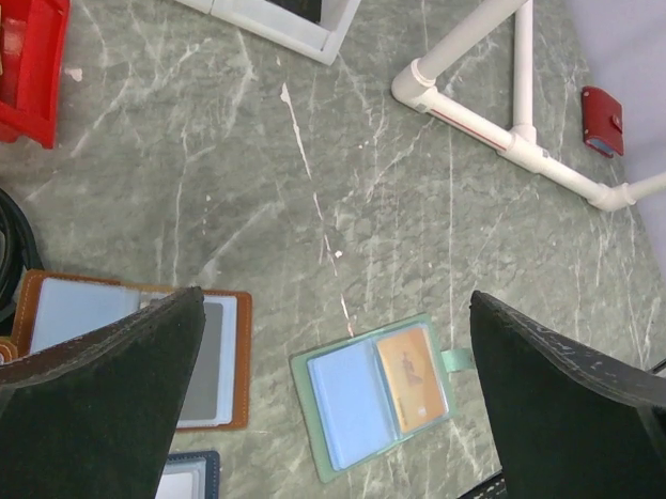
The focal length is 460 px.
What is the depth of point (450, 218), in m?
0.526
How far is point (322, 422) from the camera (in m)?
0.382
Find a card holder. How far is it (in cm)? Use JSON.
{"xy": [372, 381], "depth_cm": 41.2}
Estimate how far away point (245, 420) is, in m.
0.353
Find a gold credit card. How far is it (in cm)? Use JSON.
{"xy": [403, 348], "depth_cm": 43.9}
